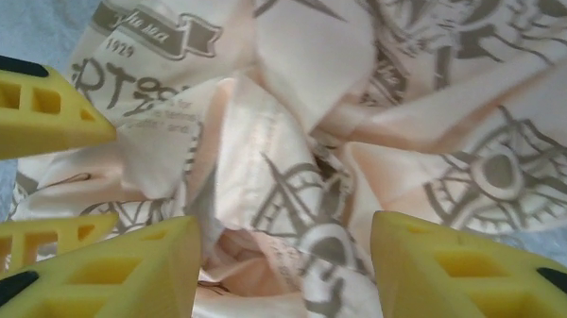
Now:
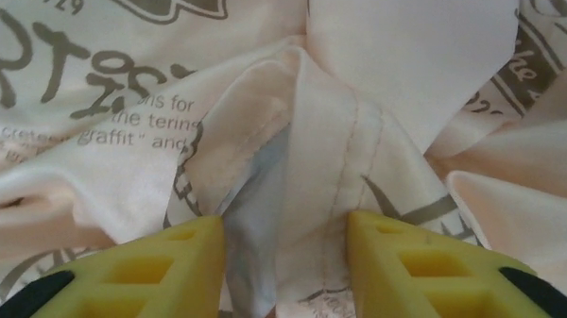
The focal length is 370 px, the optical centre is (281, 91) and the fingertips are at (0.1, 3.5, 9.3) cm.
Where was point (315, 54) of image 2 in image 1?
[259, 75]
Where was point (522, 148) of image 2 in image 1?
[384, 123]
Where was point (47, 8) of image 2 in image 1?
[114, 54]
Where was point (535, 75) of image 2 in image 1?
[399, 81]
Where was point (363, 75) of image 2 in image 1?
[285, 85]
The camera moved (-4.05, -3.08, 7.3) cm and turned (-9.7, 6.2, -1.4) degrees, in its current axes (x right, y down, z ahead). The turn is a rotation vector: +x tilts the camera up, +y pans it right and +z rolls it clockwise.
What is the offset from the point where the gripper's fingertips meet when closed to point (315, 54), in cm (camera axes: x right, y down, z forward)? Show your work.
Match in image 1: (259, 75)
Lens distortion: small
With the camera's turn undone = (259, 75) rotated by (9.7, -6.2, 1.4) degrees = (219, 9)
Parallax in x = 219 - 315 = -96 px
Pixels from centre = 219 - 281 = -62 px
Depth = (focal length * move right - pixels from centre * move ahead) / parallax = (370 * (-4.05) - (-62) * 7.3) / (-96) = (-1498.5 - (-452.6)) / (-96) = -1045.9 / (-96) = 10.9 cm
Right of the camera = (x - centre x) * depth / focal length = (315 - 281) * 10.9 / 370 = 1.0 cm
Down from the camera = (y - centre y) * depth / focal length = (54 - 91) * 10.9 / 370 = -1.1 cm
Offset = (right, down, depth) - fingertips = (1.0, -1.1, 10.9) - (0.1, 3.5, 9.3) = (0.9, -4.6, 1.6) cm
Would closing now pinch that exact spot? no
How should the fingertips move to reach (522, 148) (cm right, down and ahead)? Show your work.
Match in image 1: (384, 123)
Lens distortion: small
With the camera's turn undone = (384, 123) rotated by (9.7, -6.2, 1.4) degrees = (342, 62)
Parallax in x = 342 - 522 = -180 px
Pixels from centre = 342 - 281 = 61 px
Depth = (focal length * move right - pixels from centre * move ahead) / parallax = (370 * (-4.05) - 61 * 7.3) / (-180) = (-1498.5 - 445.3) / (-180) = -1943.8 / (-180) = 10.8 cm
Right of the camera = (x - centre x) * depth / focal length = (522 - 281) * 10.8 / 370 = 7.0 cm
Down from the camera = (y - centre y) * depth / focal length = (148 - 91) * 10.8 / 370 = 1.7 cm
Offset = (right, down, depth) - fingertips = (7.0, 1.7, 10.8) - (0.1, 3.5, 9.3) = (6.9, -1.8, 1.5) cm
Would closing now pinch that exact spot? no
